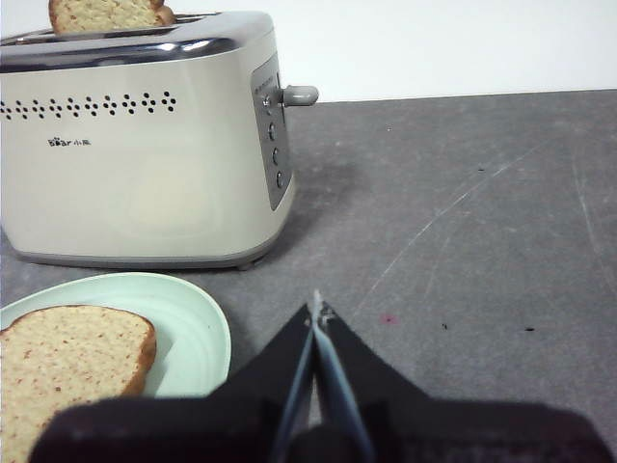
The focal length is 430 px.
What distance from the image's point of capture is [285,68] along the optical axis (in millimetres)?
731

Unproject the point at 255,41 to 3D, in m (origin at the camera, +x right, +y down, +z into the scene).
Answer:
(-0.042, -0.132, 0.306)

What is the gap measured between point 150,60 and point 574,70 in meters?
0.67

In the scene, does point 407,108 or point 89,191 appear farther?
point 407,108

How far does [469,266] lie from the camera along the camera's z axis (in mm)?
344

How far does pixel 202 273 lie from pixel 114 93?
15.5cm

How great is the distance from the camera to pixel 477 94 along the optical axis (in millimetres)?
720

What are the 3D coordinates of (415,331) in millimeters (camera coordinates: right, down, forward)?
(66, 68, 291)

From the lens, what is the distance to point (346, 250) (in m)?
0.38

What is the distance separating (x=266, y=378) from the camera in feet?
0.28

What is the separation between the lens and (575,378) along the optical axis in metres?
0.25

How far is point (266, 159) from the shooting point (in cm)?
33.6

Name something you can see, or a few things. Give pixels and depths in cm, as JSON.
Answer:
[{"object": "plate", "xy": [198, 333], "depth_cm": 29.6}, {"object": "toaster lever", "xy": [299, 94], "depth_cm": 36.0}]

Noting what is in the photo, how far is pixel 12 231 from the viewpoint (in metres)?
0.37

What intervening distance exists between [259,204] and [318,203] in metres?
0.12

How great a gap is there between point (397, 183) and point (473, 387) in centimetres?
26.6

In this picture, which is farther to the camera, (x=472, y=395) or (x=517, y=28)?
(x=517, y=28)

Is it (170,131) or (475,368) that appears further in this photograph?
(170,131)
